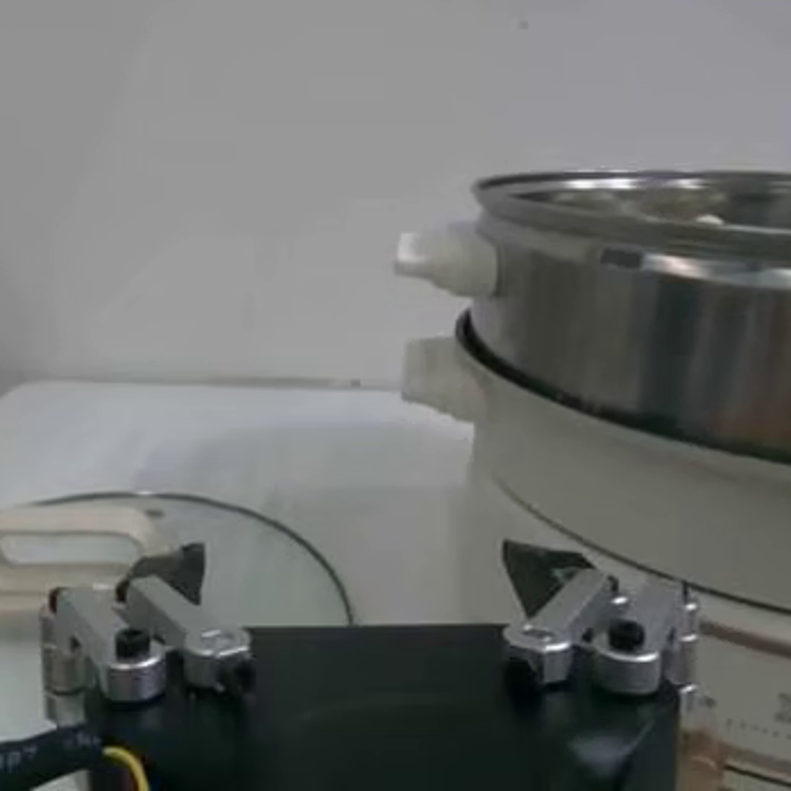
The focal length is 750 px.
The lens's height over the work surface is 25.6 cm.
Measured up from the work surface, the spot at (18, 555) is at 4.0 cm.
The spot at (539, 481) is 11.2 cm above the work surface.
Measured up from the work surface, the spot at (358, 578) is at 0.0 cm.
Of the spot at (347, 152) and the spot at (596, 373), the spot at (596, 373) is lower.
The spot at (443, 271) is 18.9 cm above the work surface.
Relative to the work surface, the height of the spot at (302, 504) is 0.0 cm.
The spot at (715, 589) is 9.9 cm above the work surface.
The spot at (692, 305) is 19.9 cm above the work surface.
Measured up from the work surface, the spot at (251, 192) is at 18.4 cm.
